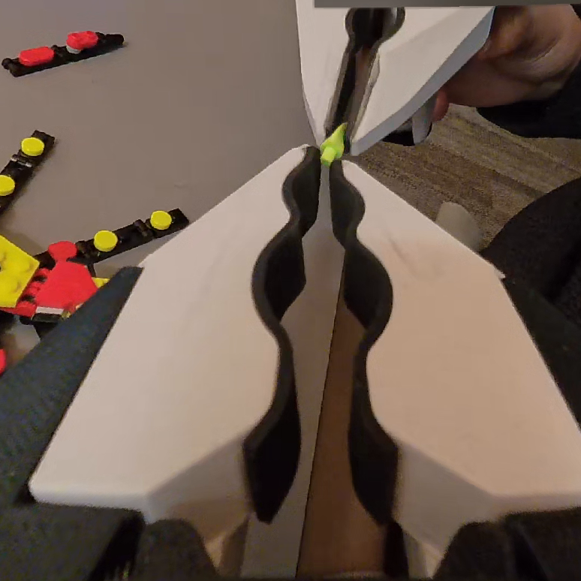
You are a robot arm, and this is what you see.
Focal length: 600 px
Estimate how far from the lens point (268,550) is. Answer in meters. 0.191
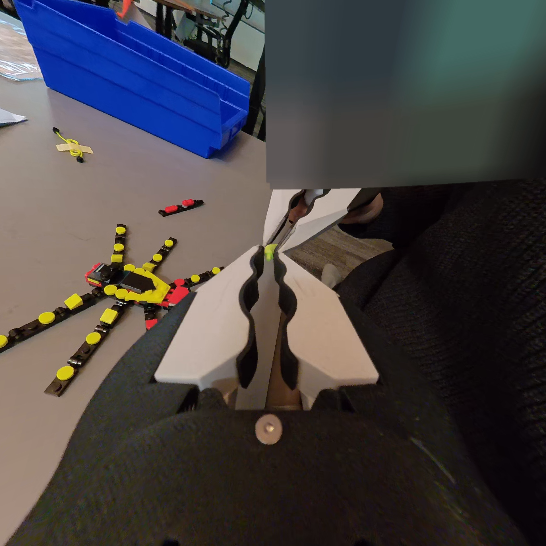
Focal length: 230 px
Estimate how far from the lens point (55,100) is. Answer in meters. 0.348
